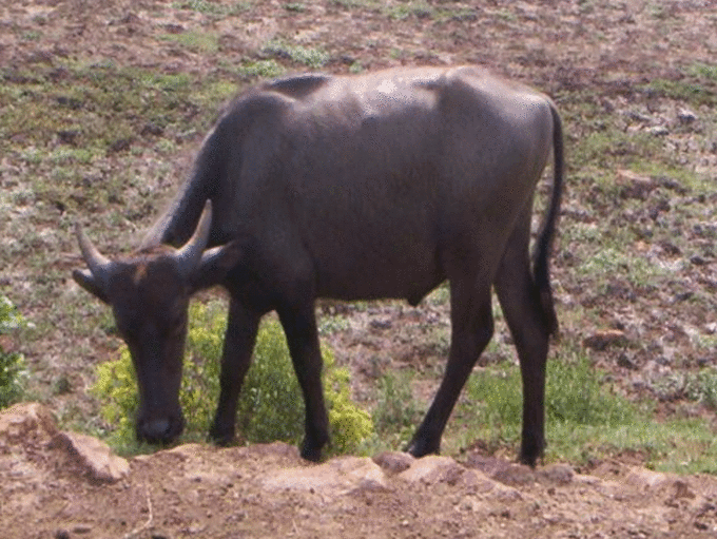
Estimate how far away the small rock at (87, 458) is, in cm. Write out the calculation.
Opposite edges: (59, 430), (121, 479)
True span ≈ 28.0 cm
Span in the image = √((121 - 59)² + (479 - 430)²) = 79 px
Focal length ≈ 3000 px
Distance from the camera = focal length × true span / span in the image = 3000 × 28.0 / 79 = 1063.3 cm
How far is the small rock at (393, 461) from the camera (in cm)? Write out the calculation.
Opposite edges: (372, 459), (414, 459)
True span ≈ 15.9 cm
Span in the image = 414 - 372 = 42 px
Distance from the camera = focal length × true span / span in the image = 3000 × 15.9 / 42 = 1135.7 cm
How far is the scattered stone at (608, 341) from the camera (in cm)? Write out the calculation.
Opposite edges: (583, 343), (625, 334)
True span ≈ 29.3 cm
Span in the image = √((625 - 583)² + (343 - 334)²) = 43 px
Distance from the camera = focal length × true span / span in the image = 3000 × 29.3 / 43 = 2044.2 cm
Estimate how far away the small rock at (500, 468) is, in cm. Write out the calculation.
Opposite edges: (466, 461), (534, 480)
True span ≈ 27.6 cm
Span in the image = √((534 - 466)² + (480 - 461)²) = 71 px
Distance from the camera = focal length × true span / span in the image = 3000 × 27.6 / 71 = 1166.2 cm
